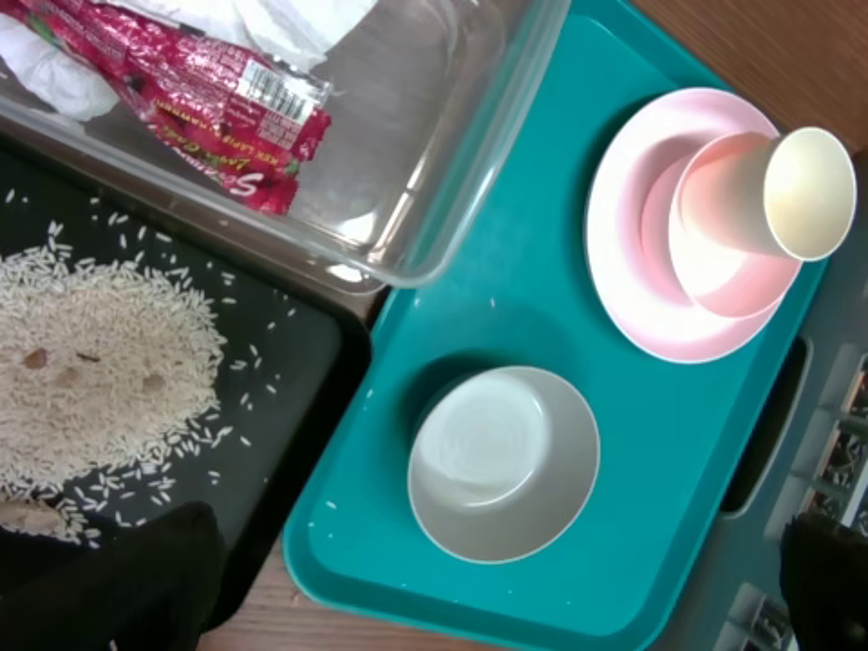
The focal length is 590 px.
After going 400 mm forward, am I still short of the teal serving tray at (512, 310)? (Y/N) N
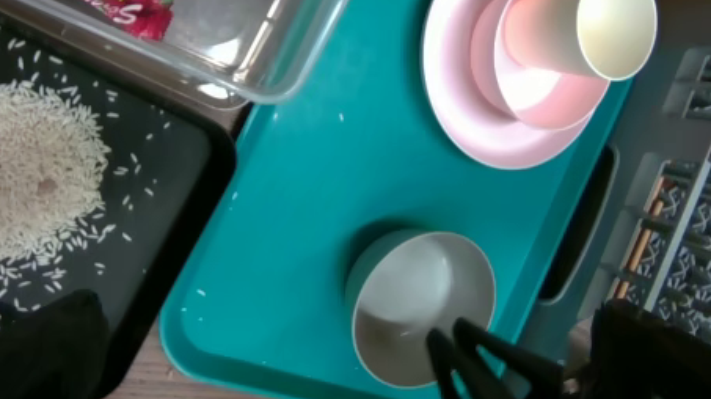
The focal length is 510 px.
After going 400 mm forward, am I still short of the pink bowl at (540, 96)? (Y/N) N
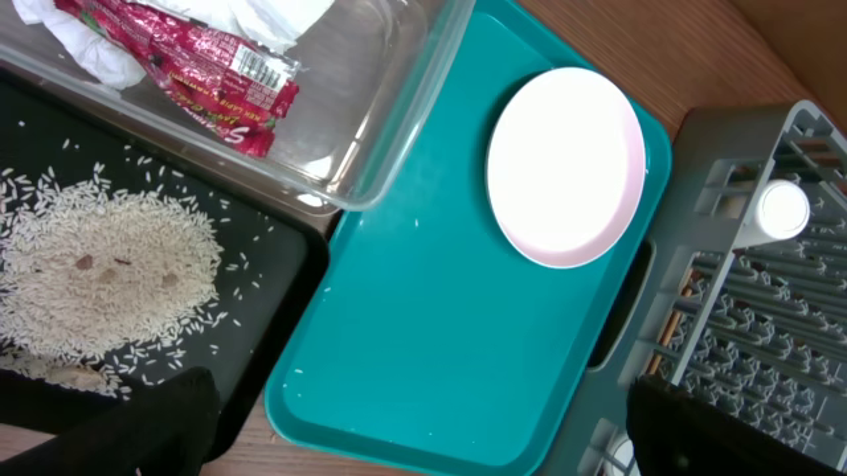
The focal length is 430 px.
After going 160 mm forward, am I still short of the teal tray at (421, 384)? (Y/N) Y
